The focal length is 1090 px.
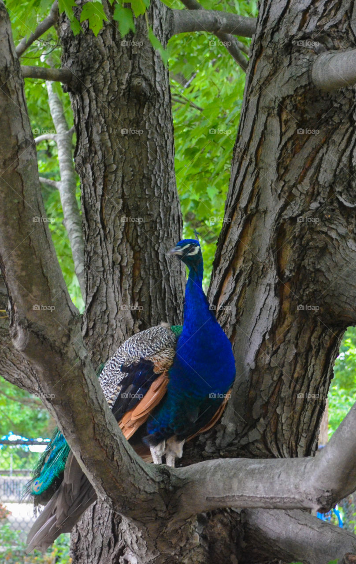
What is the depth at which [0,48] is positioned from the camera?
7.96ft

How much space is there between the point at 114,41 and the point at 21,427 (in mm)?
16430

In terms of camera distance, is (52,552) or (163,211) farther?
(52,552)

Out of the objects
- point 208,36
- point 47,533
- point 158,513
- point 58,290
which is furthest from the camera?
point 208,36

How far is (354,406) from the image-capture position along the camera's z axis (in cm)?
281

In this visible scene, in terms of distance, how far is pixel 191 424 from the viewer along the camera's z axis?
5785mm

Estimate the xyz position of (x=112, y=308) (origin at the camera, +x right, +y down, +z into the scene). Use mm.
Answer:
(-390, 155, 6449)

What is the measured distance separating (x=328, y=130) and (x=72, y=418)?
2556mm

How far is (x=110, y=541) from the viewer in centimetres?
552

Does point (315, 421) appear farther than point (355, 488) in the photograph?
Yes

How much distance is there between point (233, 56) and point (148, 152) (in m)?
1.91

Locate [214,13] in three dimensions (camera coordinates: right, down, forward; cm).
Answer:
(24, -172, 698)

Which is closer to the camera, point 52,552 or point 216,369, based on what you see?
point 216,369

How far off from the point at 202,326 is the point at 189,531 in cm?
152

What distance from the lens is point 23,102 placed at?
8.45ft

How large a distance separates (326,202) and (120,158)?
148 centimetres

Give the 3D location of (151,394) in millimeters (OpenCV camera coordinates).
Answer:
(-139, 588, 5691)

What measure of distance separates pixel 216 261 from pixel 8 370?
4.51ft

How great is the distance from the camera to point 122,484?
150 inches

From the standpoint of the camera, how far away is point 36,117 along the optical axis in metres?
13.4

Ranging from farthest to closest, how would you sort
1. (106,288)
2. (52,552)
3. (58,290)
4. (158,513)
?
(52,552), (106,288), (158,513), (58,290)

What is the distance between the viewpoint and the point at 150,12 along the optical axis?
6430mm

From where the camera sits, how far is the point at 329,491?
2.96 metres
